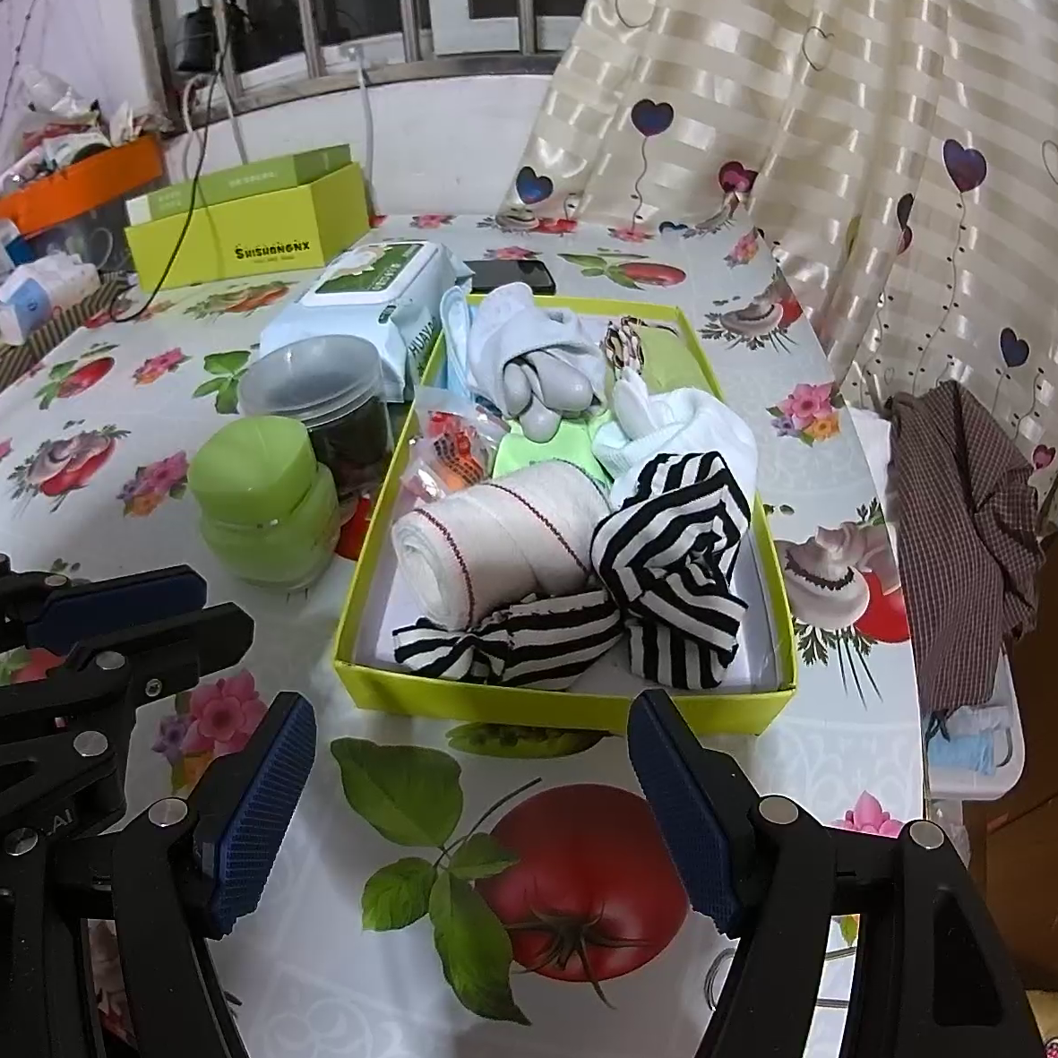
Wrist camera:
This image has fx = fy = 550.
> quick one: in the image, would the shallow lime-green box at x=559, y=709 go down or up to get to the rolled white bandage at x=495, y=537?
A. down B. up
B.
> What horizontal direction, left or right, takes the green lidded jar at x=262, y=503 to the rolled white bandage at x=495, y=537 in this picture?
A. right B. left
A.
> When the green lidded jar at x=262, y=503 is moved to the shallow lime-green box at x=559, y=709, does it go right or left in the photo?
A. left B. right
B.
